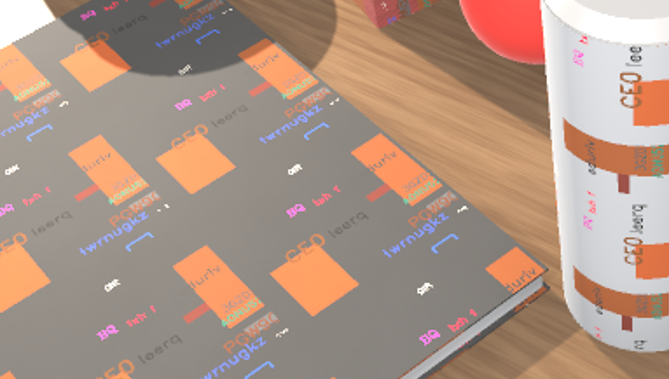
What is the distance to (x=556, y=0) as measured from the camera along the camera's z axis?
324 millimetres

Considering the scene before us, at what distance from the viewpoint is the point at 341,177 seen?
1.530 ft

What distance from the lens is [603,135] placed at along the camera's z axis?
339mm

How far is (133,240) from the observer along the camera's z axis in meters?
0.463

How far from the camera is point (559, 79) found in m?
0.339

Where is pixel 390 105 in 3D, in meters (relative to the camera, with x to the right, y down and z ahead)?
(0.021, -0.032, 0.503)

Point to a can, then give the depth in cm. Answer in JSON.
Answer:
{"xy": [645, 119], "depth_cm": 32.9}

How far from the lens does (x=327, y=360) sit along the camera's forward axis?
1.357 feet

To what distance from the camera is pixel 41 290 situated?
1.493 feet

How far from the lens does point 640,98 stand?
1.064 ft
